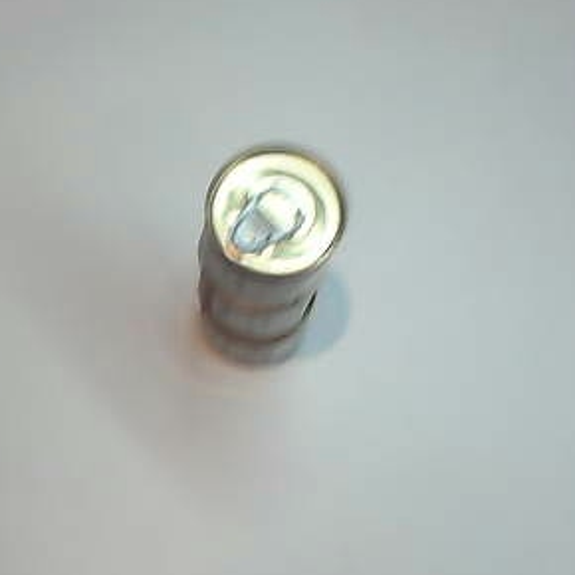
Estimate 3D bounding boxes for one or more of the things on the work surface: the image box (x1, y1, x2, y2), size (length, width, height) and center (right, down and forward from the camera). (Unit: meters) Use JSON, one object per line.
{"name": "metal can", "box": [198, 147, 347, 363], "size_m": [0.053, 0.051, 0.109], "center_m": [-0.009, -0.008, 0.392]}

